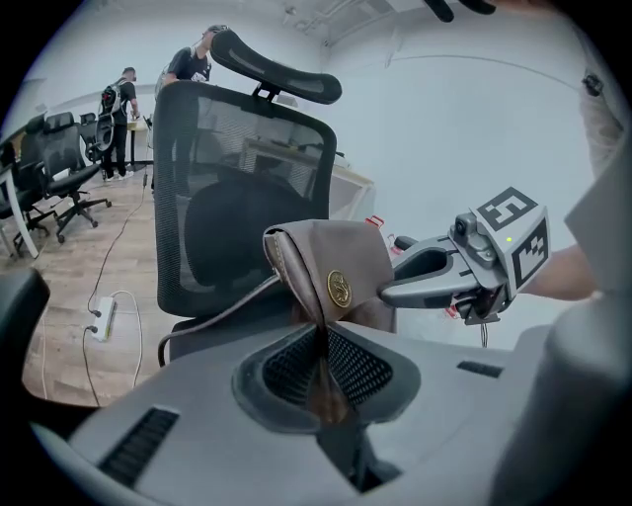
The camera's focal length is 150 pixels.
Judge whether the brown bag at 336,273 lies more than 5 cm away from the camera. Yep
Report the depth value at the surface at 187,296. In centimetres, please. Just the number. 24.9
Identify the one closer to the camera: the surface at 379,204 or the surface at 340,264. surface at 340,264
What depth would a depth sensor at the camera report for the surface at 334,208? In centimetres, please. Just the number. 157.8
